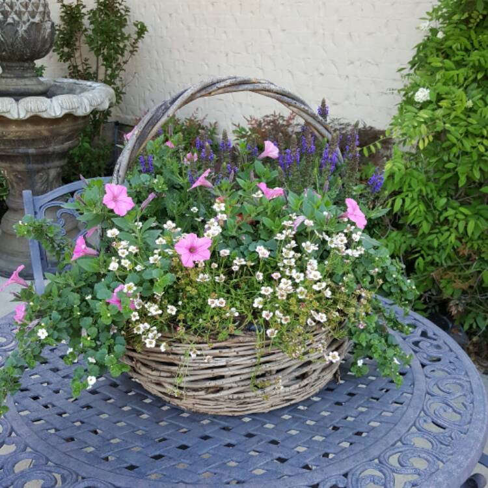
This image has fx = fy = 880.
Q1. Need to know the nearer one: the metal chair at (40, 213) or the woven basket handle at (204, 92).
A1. Going with the woven basket handle.

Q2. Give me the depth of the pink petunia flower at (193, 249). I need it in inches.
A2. About 50.8 inches from the camera.

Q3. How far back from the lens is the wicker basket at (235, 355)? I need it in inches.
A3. It's about 51.4 inches away.

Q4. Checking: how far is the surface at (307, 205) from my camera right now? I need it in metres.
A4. Its depth is about 1.359 metres.

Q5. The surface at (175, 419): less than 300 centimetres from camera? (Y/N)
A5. Y

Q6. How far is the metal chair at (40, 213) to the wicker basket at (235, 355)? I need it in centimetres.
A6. About 86.0 centimetres apart.

